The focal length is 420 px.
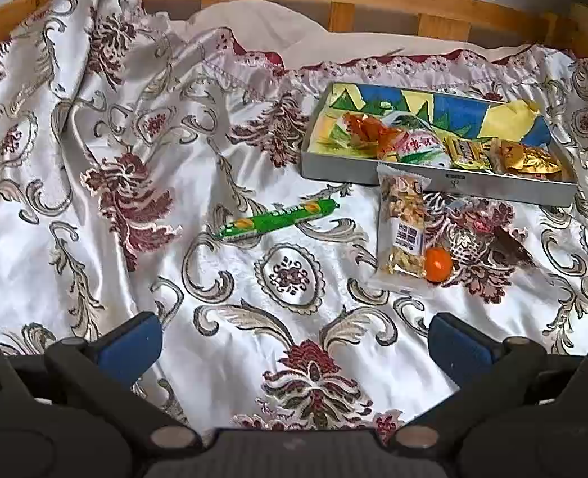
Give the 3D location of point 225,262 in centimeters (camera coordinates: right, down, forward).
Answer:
(-5.9, 2.1, 35.3)

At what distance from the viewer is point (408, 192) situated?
16.46 inches

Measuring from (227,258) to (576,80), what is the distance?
0.695 metres

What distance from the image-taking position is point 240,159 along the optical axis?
493 mm

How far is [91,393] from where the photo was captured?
0.222 ft

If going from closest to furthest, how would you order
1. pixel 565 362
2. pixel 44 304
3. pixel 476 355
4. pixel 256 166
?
pixel 565 362, pixel 476 355, pixel 44 304, pixel 256 166

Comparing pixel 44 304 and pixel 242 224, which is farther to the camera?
pixel 242 224

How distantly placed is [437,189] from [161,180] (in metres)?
0.311

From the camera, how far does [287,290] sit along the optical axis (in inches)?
13.84

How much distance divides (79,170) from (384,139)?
350 millimetres

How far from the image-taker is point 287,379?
27.2 cm

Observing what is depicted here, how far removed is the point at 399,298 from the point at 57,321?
278mm

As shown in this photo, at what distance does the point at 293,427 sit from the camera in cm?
25.0

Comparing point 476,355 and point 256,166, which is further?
point 256,166

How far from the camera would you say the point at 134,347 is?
0.367 ft

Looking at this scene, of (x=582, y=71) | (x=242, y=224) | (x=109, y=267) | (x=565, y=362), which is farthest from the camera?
(x=582, y=71)

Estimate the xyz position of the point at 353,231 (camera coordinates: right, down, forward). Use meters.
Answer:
(0.059, -0.007, 0.409)

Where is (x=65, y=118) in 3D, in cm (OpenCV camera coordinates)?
(-25.0, -12.8, 39.2)

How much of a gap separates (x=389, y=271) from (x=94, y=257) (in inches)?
10.23

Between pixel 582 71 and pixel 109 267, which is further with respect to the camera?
pixel 582 71

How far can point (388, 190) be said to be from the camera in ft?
1.386

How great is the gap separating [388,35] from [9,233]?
0.734 m

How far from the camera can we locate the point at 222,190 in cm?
42.2
